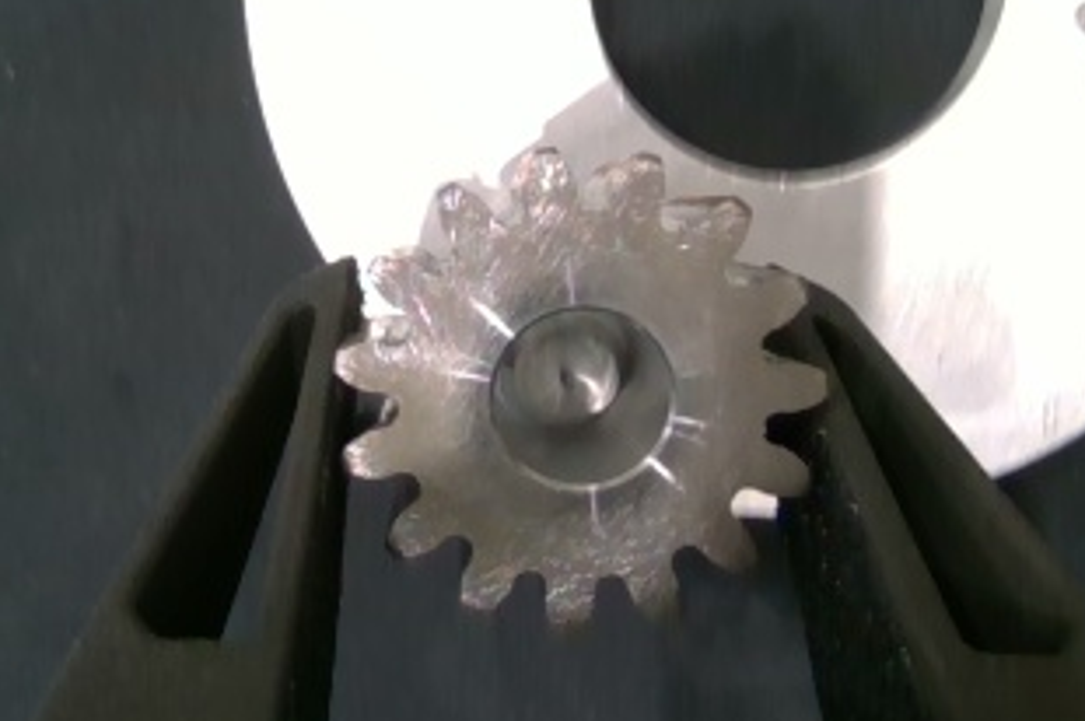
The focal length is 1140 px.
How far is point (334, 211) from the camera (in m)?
0.15
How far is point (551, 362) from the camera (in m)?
0.10
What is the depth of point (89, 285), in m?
0.16
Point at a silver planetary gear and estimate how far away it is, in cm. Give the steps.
Pixel: (565, 358)
Endpoints: (358, 386), (824, 386)
Size in the image = 824 - 358 = 466 px
Real size ≈ 4.1 cm
Depth = focal length * real size / size in the image = 1140 * 4.1 / 466 = 10.0 cm
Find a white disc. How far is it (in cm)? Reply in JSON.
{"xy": [1044, 239], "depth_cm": 13.9}
